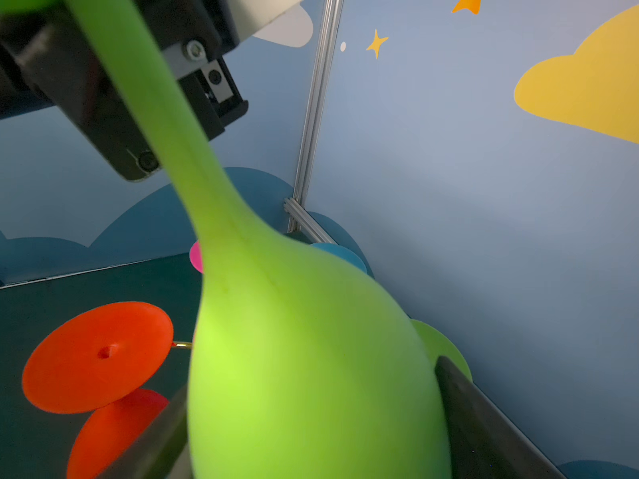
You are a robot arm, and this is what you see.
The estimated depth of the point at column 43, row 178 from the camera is 0.540 m.
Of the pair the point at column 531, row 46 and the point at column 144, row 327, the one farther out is the point at column 531, row 46.
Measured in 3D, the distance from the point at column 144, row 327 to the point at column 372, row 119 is 0.579 m.
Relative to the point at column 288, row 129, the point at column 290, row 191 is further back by 0.117 m.
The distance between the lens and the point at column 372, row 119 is 0.610 m.
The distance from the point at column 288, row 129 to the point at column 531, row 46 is 0.567 m.
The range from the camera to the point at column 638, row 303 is 0.333 m.
